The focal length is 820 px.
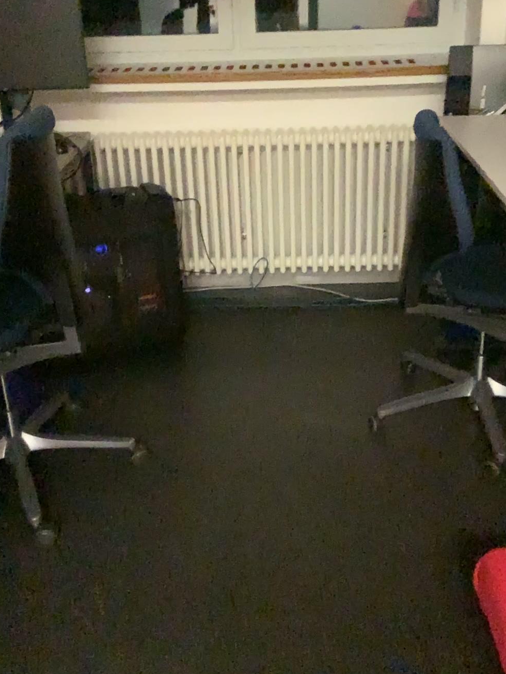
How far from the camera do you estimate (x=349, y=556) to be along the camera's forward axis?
2084 millimetres

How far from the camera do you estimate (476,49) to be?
111 inches

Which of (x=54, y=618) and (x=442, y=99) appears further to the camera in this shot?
(x=442, y=99)

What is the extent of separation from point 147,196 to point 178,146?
17.5 inches

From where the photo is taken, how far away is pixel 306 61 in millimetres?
3165

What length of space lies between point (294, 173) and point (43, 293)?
4.88ft

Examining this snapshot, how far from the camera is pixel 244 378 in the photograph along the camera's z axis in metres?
2.90

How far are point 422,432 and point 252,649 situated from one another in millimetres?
982

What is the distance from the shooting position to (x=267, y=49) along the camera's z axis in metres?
3.16

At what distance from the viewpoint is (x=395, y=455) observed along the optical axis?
2460 millimetres

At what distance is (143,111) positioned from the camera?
10.8 feet

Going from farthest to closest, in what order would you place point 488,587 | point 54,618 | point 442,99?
point 442,99
point 54,618
point 488,587

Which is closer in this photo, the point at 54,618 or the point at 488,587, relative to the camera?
the point at 488,587

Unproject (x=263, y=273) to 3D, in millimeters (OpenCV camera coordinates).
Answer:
(46, -269, 3503)

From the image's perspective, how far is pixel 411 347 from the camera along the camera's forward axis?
3.07m

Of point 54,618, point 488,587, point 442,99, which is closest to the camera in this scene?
point 488,587

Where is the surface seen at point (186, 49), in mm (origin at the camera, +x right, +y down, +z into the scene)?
(-259, -1115, 3152)

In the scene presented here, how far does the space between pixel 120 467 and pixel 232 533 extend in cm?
46

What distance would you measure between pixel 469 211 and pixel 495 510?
91cm

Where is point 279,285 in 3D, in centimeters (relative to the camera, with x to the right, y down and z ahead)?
(11, -22, 347)

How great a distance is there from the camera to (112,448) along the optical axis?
247 centimetres

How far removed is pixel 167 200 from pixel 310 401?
3.00 ft
